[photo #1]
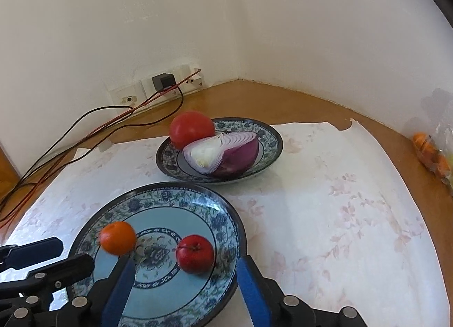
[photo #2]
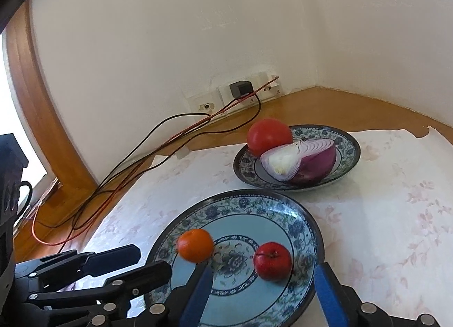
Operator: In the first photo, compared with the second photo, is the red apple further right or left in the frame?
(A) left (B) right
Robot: (A) left
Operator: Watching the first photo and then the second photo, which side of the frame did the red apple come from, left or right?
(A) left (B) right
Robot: (A) left
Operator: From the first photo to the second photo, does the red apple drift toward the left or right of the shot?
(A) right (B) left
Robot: (A) right
